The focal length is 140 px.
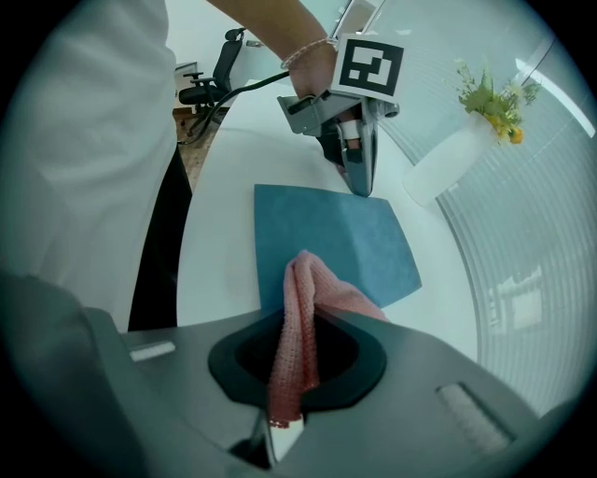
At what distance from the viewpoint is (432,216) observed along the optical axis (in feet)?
0.994

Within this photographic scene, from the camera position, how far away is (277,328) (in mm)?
88

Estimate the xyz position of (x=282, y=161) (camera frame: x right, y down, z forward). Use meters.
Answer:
(-0.029, -0.111, 0.195)

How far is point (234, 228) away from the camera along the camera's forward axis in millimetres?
132

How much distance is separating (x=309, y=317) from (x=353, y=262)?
7.6 cm

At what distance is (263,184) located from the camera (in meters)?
0.166

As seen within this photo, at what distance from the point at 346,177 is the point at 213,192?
201 mm

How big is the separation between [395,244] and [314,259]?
0.136m

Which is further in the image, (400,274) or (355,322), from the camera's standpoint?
(400,274)

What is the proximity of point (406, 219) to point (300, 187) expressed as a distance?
8.59 inches

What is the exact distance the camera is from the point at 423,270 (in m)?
0.195

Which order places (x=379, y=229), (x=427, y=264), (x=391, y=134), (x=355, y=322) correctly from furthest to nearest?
(x=391, y=134)
(x=427, y=264)
(x=379, y=229)
(x=355, y=322)

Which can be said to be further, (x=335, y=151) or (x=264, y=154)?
(x=335, y=151)

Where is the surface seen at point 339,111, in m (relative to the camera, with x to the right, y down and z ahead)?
(0.038, -0.127, 0.114)

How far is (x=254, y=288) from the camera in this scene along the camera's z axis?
0.375ft

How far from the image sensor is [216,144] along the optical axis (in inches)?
6.92

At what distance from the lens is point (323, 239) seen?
147 mm

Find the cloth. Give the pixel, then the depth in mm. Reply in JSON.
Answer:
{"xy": [303, 289], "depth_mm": 108}
